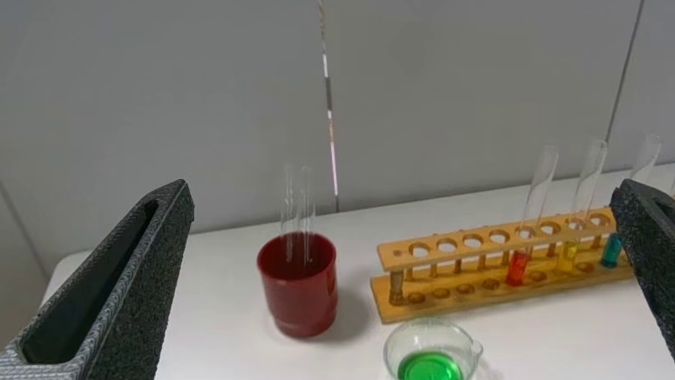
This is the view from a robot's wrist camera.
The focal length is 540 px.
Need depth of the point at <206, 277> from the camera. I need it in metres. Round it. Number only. 0.67
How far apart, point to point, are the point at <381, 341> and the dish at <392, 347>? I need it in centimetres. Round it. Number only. 2
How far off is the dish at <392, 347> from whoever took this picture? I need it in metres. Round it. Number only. 0.55
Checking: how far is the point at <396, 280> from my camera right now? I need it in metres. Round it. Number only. 0.58
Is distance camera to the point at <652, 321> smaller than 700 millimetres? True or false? True
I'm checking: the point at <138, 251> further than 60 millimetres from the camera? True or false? True
